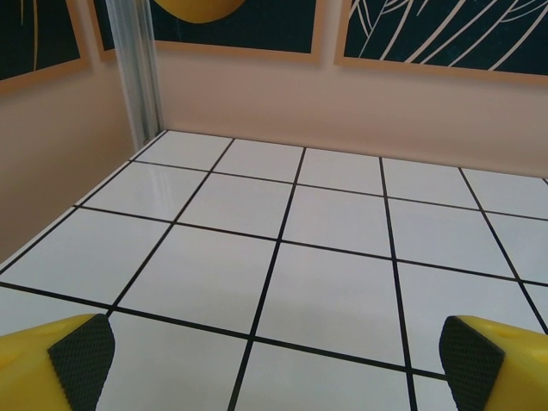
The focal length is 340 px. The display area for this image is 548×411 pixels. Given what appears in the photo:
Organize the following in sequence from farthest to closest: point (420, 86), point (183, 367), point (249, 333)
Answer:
point (420, 86) > point (249, 333) > point (183, 367)

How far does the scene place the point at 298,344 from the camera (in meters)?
0.220

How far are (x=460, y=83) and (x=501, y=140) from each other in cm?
9.8

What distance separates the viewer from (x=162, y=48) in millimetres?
469

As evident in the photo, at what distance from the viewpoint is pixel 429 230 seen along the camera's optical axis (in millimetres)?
327

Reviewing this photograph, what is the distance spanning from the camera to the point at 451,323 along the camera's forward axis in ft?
0.291

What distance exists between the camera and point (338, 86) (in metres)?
0.452

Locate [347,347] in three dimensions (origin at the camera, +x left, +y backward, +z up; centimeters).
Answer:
(-4.8, -22.0, -9.2)

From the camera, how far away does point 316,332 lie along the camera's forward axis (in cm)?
22.8

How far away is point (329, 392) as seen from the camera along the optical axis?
195mm

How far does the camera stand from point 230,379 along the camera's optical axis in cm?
19.9

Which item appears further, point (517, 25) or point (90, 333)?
point (517, 25)

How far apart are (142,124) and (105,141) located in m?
0.078

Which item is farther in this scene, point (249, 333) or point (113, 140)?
point (113, 140)

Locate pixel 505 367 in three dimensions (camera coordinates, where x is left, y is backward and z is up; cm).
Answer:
(-4.7, -6.9, -3.3)

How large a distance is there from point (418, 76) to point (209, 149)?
281 millimetres

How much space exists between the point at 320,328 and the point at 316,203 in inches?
6.01

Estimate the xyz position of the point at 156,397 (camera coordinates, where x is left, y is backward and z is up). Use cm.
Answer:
(6.6, -18.8, -10.7)

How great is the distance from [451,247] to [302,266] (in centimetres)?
14.2

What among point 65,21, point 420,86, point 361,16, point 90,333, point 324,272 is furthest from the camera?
point 420,86

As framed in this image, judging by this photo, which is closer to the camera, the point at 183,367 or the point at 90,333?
the point at 90,333

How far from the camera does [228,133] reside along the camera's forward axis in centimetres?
51.4

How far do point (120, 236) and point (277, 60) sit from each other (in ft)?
0.984
